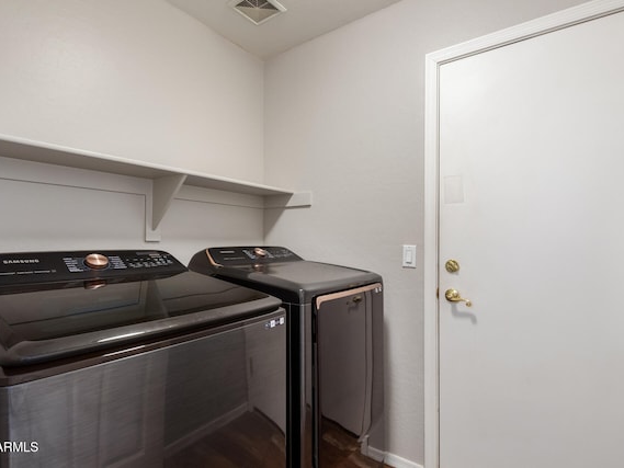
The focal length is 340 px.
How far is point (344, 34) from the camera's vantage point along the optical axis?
2.01 meters

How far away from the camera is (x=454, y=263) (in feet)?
5.31

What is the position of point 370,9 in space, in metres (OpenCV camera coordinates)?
(0.32, -1.23, 1.87)

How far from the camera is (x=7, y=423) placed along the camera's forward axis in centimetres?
63

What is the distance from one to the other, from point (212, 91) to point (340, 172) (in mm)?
925

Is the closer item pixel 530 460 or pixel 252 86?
pixel 530 460

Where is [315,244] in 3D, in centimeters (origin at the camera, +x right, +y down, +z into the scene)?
(2, 7, 212)

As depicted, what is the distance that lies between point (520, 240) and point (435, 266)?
0.37 metres

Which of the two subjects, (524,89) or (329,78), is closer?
(524,89)

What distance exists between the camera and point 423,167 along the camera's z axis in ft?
5.60

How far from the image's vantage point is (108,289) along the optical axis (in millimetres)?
1104

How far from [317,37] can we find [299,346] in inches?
73.4

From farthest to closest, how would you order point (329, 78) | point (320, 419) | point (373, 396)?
point (329, 78), point (373, 396), point (320, 419)

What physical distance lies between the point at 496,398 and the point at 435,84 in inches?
58.5

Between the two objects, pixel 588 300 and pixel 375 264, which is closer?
pixel 588 300

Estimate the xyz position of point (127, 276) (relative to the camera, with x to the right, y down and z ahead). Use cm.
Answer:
(-71, 17, 132)

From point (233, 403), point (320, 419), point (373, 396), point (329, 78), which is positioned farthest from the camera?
point (329, 78)

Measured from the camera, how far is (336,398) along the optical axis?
140cm

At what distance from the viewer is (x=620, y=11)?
1.28 meters

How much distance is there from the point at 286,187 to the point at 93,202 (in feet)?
3.66

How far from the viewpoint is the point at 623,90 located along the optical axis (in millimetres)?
1275

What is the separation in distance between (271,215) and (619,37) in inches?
74.7

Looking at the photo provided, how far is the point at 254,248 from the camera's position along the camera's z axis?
6.48 feet
